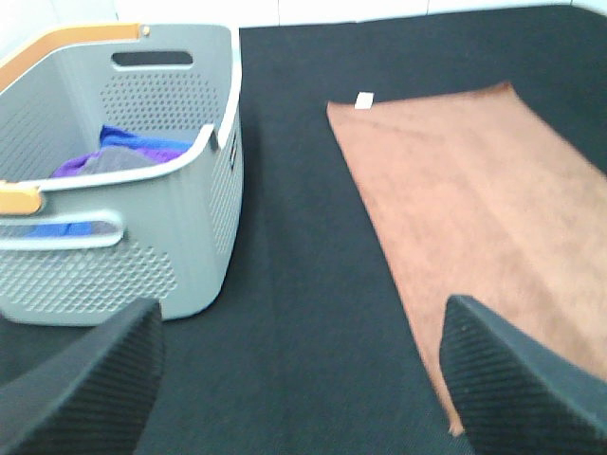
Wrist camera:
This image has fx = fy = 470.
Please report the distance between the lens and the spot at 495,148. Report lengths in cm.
69 cm

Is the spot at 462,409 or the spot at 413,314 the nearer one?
the spot at 462,409

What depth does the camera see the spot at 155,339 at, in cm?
11 cm

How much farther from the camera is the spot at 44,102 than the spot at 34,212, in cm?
21 cm

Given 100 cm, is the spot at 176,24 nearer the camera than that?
yes

